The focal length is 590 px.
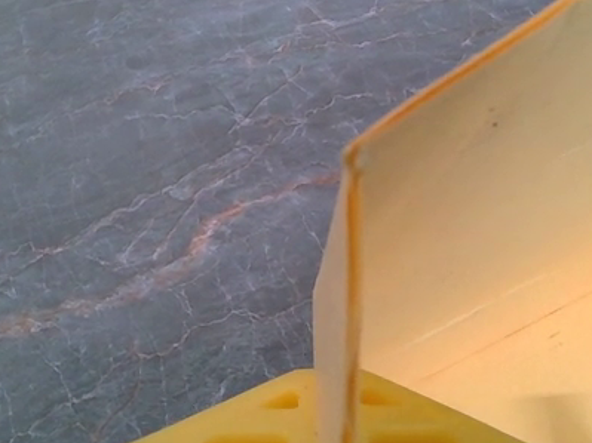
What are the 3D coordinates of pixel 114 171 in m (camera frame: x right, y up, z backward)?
(-0.082, 0.023, -0.269)

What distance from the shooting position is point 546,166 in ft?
0.329

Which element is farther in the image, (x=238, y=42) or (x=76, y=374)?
(x=238, y=42)

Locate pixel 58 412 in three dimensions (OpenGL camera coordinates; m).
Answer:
(-0.083, -0.067, -0.211)

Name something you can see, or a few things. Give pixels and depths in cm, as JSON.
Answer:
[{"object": "upright box wall", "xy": [566, 153], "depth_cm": 9.9}]

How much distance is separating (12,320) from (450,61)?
22.9 cm

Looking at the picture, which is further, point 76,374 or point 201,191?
point 201,191

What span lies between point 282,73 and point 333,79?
26 millimetres

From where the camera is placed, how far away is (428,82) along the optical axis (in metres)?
0.282

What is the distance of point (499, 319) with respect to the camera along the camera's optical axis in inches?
6.95

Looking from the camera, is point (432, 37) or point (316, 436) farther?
point (432, 37)

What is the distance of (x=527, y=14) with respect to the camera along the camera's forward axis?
302 mm

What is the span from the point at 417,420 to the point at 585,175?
0.066 m

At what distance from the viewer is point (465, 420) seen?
0.246 ft

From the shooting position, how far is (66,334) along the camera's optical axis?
227mm

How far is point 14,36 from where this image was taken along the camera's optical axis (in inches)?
12.94

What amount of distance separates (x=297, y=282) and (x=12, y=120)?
0.561ft

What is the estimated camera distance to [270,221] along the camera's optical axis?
0.808ft
